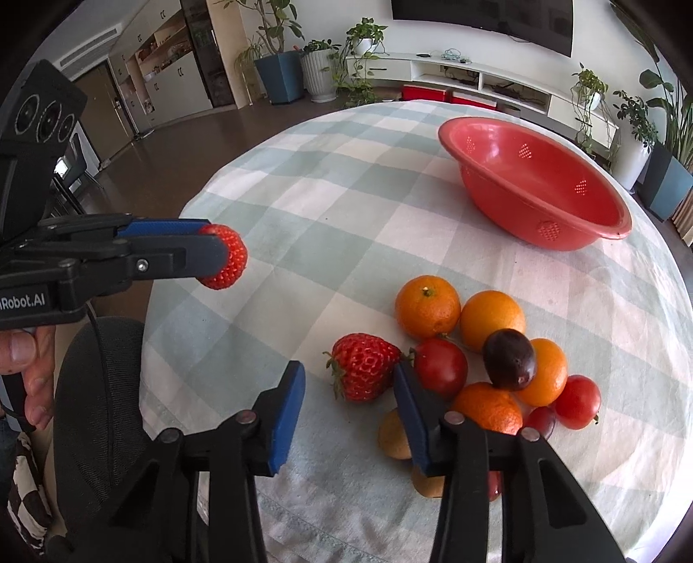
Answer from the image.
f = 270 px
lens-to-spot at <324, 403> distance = 138 mm.
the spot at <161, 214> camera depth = 1248 mm.
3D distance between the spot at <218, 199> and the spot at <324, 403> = 244 mm.
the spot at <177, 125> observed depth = 2603 mm.
